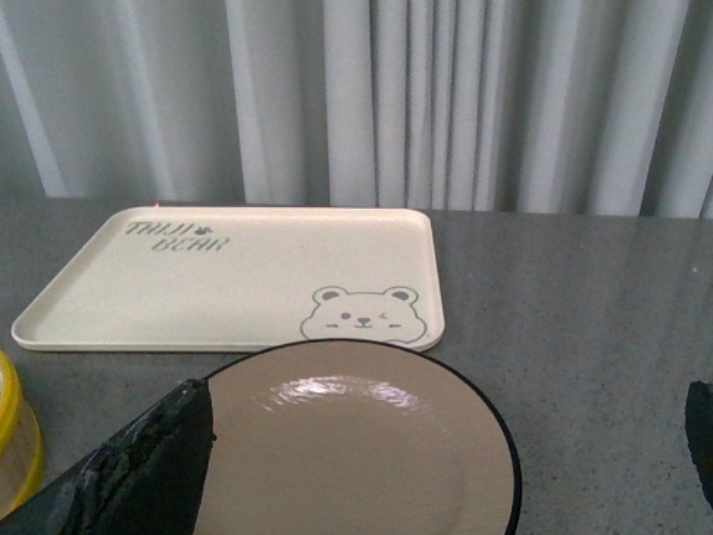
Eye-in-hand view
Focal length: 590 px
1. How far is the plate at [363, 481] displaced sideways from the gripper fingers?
Left by 0.9 inches.
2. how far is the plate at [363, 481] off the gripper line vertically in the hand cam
Down by 8.9 inches.
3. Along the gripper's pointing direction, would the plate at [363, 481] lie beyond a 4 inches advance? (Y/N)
Y.
